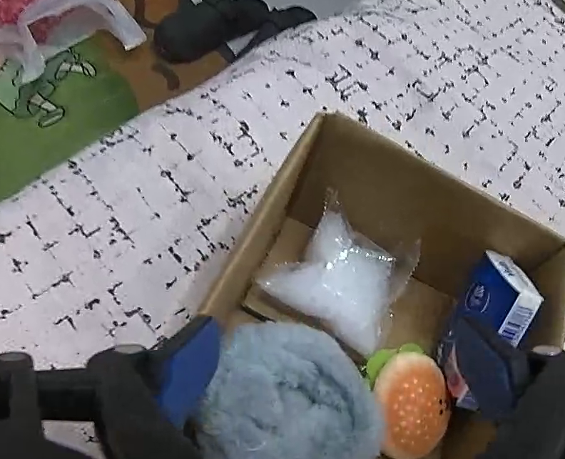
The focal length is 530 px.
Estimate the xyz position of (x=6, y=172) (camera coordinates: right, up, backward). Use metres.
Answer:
(-0.458, 0.087, -0.787)

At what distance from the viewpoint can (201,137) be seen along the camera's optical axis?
339 millimetres

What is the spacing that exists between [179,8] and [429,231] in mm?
976

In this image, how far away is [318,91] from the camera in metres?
0.384

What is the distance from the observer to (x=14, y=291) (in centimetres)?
26.2

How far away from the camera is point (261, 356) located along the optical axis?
21.9 centimetres

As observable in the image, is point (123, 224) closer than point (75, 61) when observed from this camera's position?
Yes

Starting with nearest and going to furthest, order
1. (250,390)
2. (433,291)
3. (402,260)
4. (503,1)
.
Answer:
(250,390)
(402,260)
(433,291)
(503,1)

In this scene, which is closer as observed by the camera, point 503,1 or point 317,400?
point 317,400

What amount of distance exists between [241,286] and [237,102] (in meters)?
0.154

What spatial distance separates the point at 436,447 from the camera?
10.73 inches

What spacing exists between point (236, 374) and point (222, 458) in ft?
0.118

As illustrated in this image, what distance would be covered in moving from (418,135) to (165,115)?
19.2 centimetres

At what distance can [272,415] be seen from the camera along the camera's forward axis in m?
0.206

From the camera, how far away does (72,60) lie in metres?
0.914

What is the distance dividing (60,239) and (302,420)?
168mm

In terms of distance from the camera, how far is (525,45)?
50.4 centimetres

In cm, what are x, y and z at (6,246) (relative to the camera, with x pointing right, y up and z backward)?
(-15.7, -1.2, -27.2)

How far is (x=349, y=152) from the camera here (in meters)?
0.272

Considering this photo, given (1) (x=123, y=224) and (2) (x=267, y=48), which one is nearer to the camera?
(1) (x=123, y=224)

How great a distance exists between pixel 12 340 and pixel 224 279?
133mm

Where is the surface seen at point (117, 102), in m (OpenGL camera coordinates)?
(-0.299, 0.222, -0.900)

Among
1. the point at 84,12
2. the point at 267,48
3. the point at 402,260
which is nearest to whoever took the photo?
the point at 402,260
